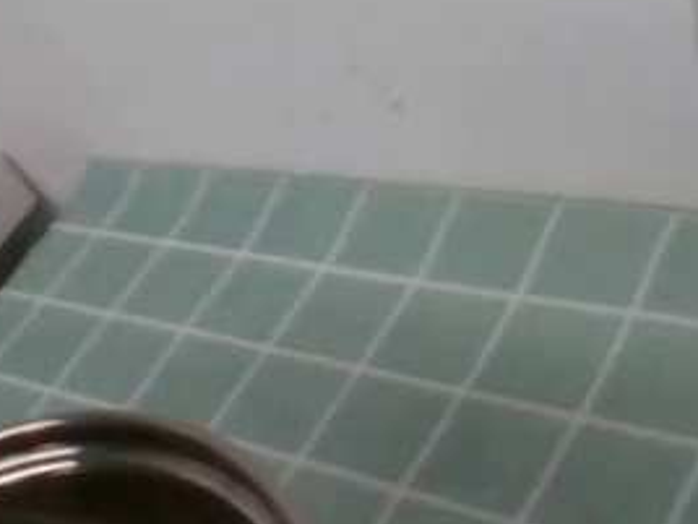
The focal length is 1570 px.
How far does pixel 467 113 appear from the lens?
1.811ft

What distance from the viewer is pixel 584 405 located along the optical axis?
0.517 metres

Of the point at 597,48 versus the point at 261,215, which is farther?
the point at 261,215

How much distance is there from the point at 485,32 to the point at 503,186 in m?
0.084

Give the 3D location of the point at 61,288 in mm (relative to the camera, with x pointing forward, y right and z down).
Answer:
(716, -129, 11)

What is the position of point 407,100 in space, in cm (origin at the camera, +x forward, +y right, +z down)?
(56.7, 2.1, -5.8)

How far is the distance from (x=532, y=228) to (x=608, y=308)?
0.058 m

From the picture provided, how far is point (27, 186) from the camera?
2.674 feet

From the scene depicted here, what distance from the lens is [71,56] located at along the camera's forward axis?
0.683 meters

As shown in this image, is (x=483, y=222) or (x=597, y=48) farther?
(x=483, y=222)

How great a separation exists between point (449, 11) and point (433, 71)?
0.035 metres

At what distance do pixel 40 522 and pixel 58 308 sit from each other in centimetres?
30.9

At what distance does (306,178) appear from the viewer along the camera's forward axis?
2.233 feet

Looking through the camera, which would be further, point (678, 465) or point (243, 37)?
point (243, 37)

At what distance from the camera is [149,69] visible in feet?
2.144

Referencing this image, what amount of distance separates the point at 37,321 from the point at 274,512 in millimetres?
387

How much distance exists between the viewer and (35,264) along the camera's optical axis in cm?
74.0

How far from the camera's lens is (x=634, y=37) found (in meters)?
0.471

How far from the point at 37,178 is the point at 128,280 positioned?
5.17 inches

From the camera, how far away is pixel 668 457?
1.592 ft

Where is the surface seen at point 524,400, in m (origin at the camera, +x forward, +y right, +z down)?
(0.532, 0.059, 0.047)
